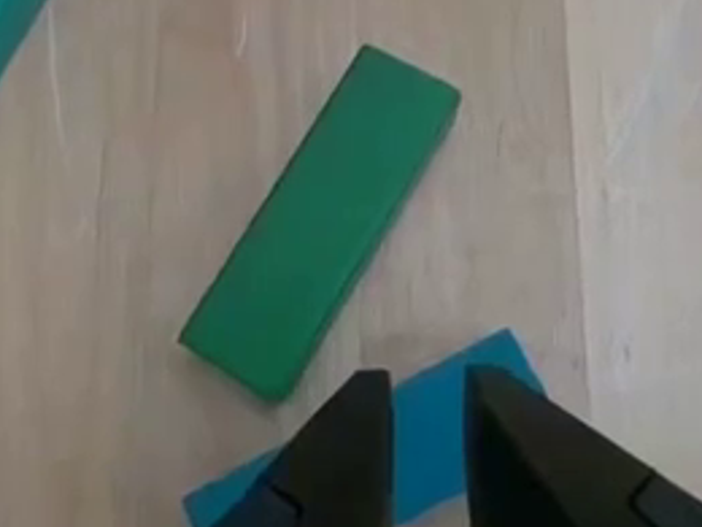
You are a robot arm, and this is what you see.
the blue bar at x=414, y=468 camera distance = 6.6 inches
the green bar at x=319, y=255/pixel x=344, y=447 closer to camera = pixel x=344, y=447
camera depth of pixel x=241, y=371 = 6.8 inches
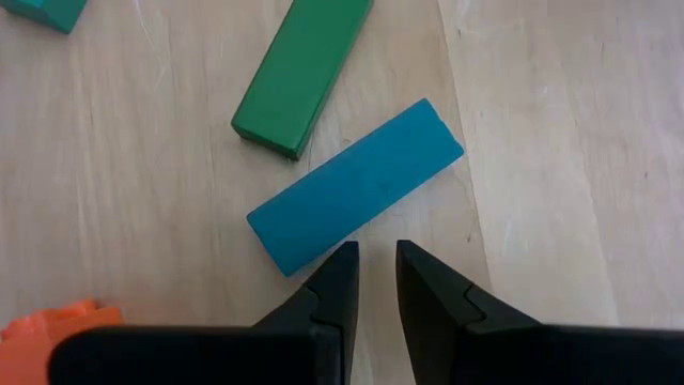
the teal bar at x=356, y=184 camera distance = 4.4 inches
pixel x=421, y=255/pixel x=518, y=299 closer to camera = pixel x=421, y=255
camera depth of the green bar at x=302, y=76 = 4.6 inches
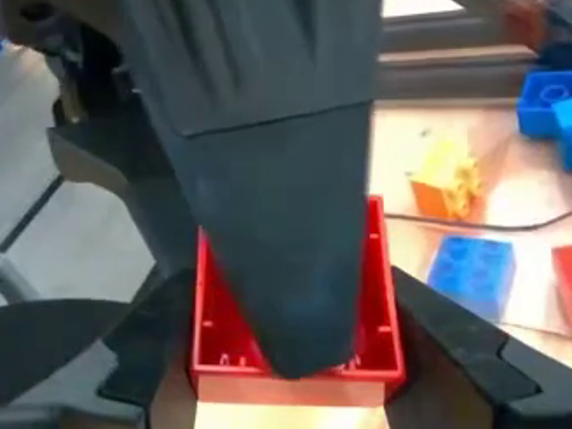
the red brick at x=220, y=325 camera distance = 3.6 inches
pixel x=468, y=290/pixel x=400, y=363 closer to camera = pixel x=400, y=363
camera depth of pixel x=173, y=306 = 3.4 inches
